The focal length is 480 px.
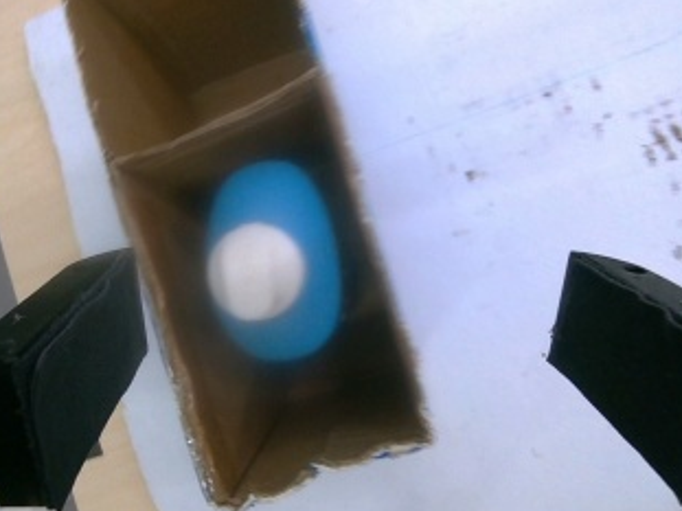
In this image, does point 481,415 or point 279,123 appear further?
point 481,415

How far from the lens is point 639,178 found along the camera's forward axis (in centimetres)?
33.7

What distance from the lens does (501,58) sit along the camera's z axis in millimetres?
346

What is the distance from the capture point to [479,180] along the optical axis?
0.345m

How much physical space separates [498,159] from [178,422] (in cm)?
30.7

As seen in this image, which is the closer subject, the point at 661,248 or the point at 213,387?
the point at 213,387

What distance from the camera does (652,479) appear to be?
33.2cm

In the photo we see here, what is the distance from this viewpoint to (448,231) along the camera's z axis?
34.6cm

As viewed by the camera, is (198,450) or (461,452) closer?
(198,450)

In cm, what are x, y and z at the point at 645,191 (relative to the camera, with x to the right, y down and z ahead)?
(20.4, -4.3, 33.6)

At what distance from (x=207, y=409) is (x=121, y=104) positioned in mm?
151

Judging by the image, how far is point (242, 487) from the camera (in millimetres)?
206

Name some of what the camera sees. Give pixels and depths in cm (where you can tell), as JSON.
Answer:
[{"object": "blue bottle", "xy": [275, 259]}, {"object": "cardboard divider", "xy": [209, 132], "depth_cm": 19.3}]

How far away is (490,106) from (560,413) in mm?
218

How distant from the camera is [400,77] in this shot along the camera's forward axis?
0.351m

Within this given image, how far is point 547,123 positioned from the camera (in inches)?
13.48

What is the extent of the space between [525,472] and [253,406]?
0.659 ft

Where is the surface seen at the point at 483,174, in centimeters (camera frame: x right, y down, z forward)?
(9.9, -5.7, 34.5)
